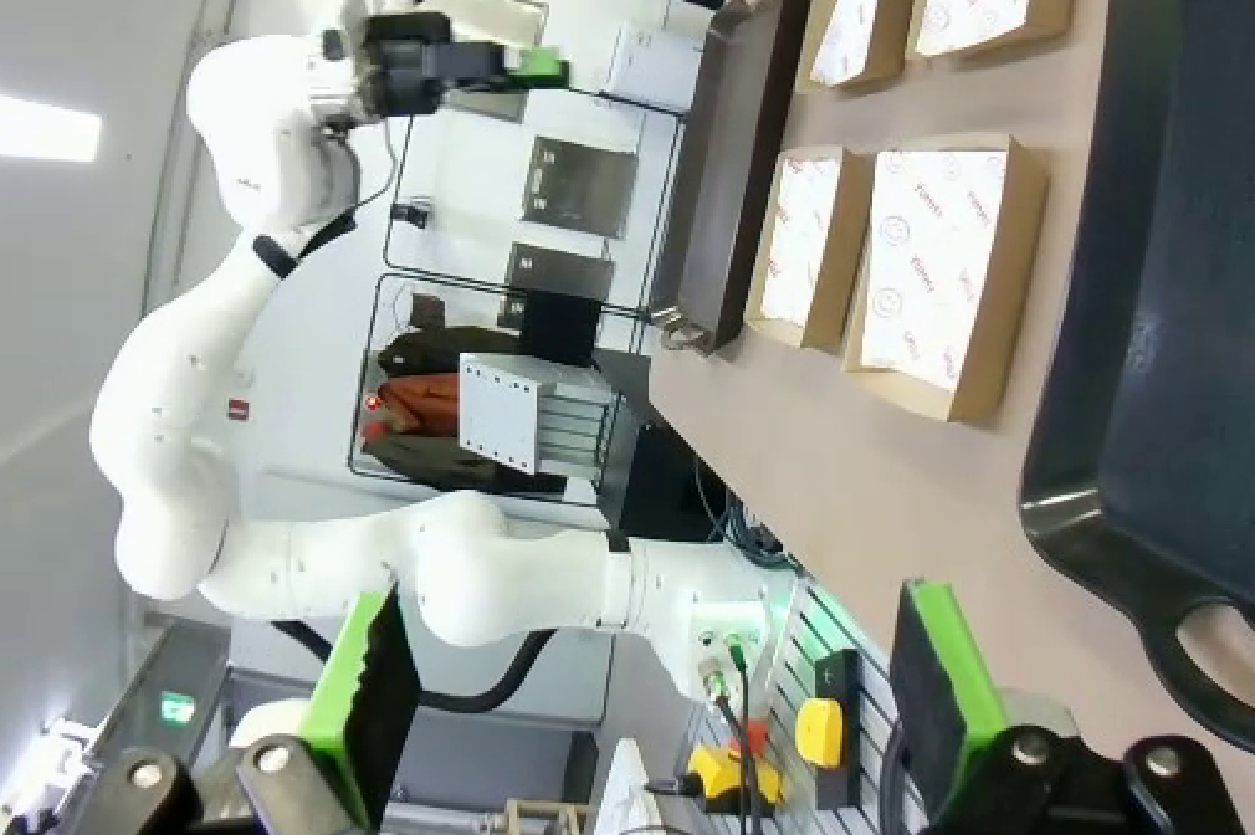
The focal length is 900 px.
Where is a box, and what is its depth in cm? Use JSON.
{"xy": [935, 319], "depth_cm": 47.1}
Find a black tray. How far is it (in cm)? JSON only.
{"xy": [1228, 451], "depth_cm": 26.9}
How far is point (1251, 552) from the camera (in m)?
0.250
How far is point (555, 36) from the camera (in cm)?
444.8
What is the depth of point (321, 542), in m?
0.896
